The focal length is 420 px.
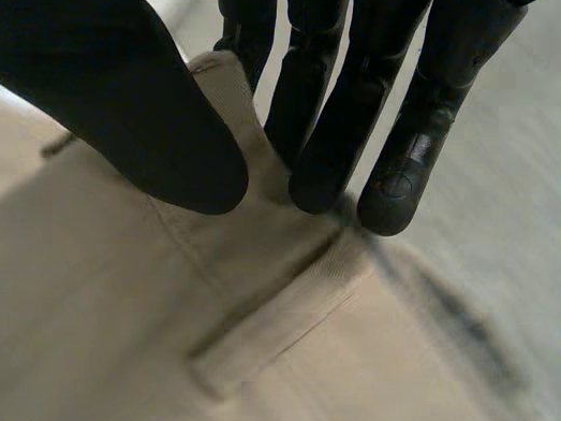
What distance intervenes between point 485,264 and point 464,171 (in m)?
0.14

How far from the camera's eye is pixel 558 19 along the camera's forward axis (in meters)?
0.59

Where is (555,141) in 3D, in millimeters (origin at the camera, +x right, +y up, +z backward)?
(360, 91, -576)

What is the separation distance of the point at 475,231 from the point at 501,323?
0.425ft

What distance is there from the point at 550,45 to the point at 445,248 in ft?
0.99

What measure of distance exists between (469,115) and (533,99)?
7.9cm

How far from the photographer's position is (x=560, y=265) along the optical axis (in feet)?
1.84

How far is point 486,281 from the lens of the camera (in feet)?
1.97

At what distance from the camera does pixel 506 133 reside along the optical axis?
1.979 ft

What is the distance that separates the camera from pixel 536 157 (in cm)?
58.4

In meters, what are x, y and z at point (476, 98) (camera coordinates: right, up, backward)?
(0.281, 0.161, -0.625)

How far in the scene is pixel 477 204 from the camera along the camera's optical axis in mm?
613

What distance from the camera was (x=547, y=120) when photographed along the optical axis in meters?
0.58

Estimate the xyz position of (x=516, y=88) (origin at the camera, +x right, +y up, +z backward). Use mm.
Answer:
(324, 167, -602)

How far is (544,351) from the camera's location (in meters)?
0.56

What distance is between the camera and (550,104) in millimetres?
582
